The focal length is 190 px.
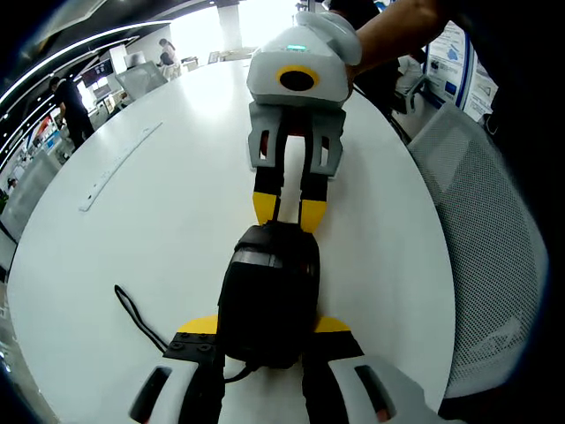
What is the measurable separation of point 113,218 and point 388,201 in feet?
1.28

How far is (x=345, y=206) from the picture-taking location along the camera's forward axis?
8.12 inches

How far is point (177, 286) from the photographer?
0.16 metres

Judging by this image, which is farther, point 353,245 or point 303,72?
point 353,245

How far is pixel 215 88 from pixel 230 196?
554 millimetres

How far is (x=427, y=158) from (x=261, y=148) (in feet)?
1.09

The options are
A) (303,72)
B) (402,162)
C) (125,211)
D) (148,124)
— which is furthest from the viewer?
(148,124)

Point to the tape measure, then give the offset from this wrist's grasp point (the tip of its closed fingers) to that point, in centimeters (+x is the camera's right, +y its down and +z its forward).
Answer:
(269, 296), offset (-0.5, -2.9, -4.2)

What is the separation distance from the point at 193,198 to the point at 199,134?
17.0 cm

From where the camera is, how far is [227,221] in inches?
7.77

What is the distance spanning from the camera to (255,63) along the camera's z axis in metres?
0.10

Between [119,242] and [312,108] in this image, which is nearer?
[312,108]

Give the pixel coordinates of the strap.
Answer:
(133,311)

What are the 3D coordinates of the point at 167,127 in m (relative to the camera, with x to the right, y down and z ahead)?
(-0.252, -0.227, 0.349)

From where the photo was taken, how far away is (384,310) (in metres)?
0.14

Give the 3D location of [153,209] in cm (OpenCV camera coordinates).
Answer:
(-15.9, -1.8, 21.0)

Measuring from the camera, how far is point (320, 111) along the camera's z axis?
5.59 inches

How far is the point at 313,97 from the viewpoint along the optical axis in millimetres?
115

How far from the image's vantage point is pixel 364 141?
0.947 feet
